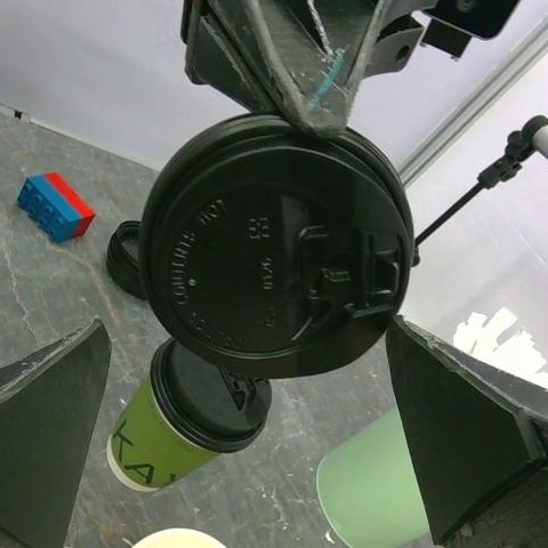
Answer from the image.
Estimate the left/right move needed to align the gripper with the olive-green cup at (195, 413).
A. 3.3 centimetres to the right B. 3.3 centimetres to the left
B

Estimate the left/right move needed to align the gripper with the mint-green cup at (367, 485).
A. 10.5 centimetres to the left B. 10.5 centimetres to the right
B

How far does the mint-green cup at (367, 485) lie from the point of view of this shot?
A. 170.6 centimetres B. 69.4 centimetres C. 44.3 centimetres D. 108.8 centimetres
C

What depth would a depth sensor at the camera report for the olive-green cup at (195, 413)?
A. 16.3 centimetres B. 56.8 centimetres C. 30.4 centimetres
C

